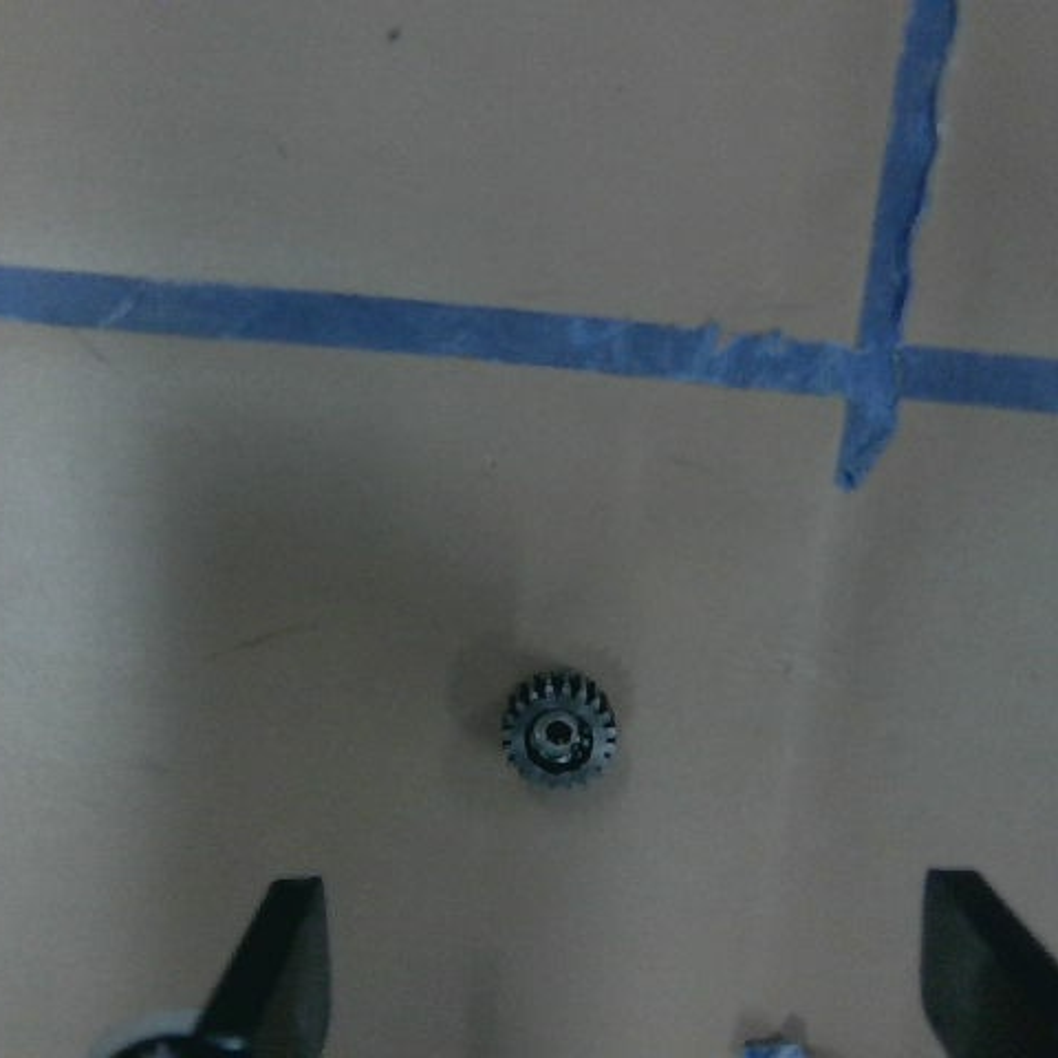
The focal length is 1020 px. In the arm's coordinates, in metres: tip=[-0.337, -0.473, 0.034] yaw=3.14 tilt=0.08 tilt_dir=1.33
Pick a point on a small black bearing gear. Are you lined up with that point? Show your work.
Small black bearing gear: pixel (560, 726)
Going straight down, the gripper lands at: (606, 779)
Error right in the picture ≈ -0.008 m
Error up in the picture ≈ 0.014 m
Picture right, in the arm's axes = (cos(yaw), sin(yaw)) = (cos(3.14), sin(3.14)) = (-1.000, 0.002)
Picture up, in the arm's axes = (-sin(yaw), cos(yaw)) = (-0.002, -1.000)
Move = error right × picture right + error up × picture up = -0.008 × (-1.000, 0.002) + 0.014 × (-0.002, -1.000) = (0.008, -0.014) m
New position = tip + move = (-0.337, -0.473) + (0.008, -0.014) = (-0.329, -0.487) m
Distance to move = √(0.008² + (-0.014)²) = 0.016 m
Lined up (within 0.02 m)? 0.016 < 0.02, so yes
